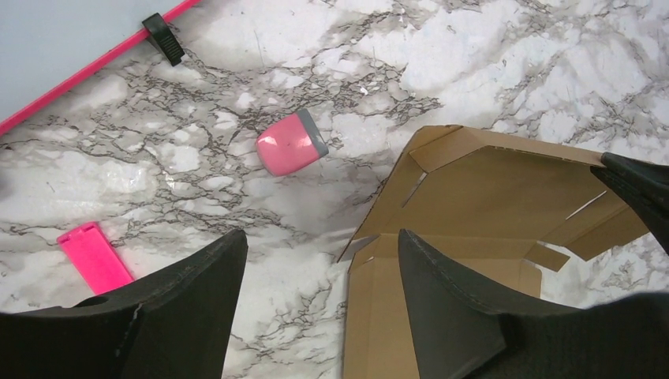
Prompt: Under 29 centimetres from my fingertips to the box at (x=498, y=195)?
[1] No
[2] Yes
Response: [2] Yes

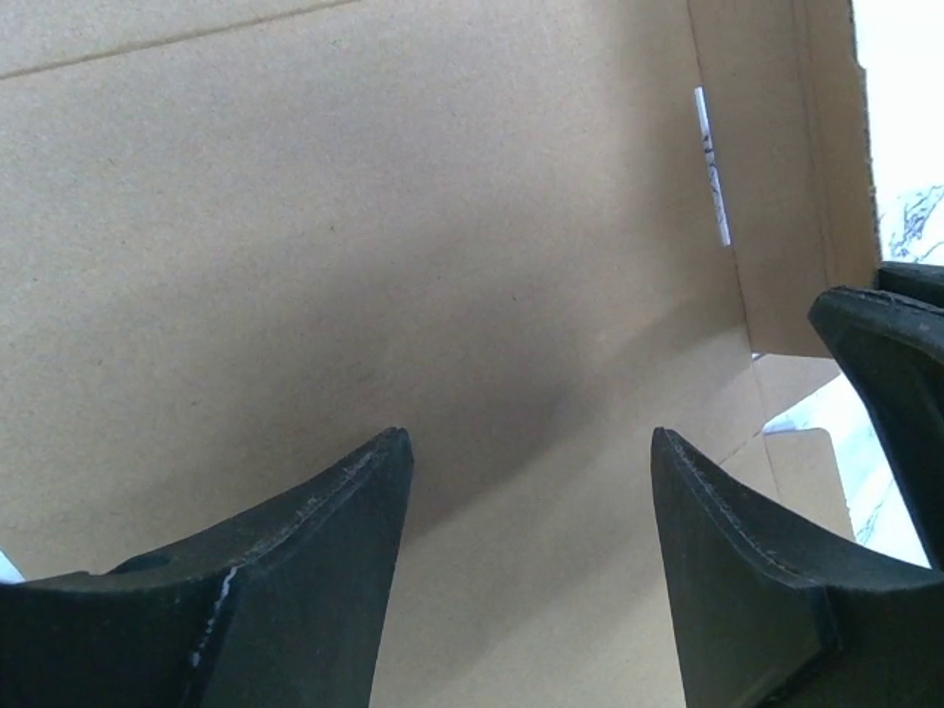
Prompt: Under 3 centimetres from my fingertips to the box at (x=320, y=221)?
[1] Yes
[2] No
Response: [2] No

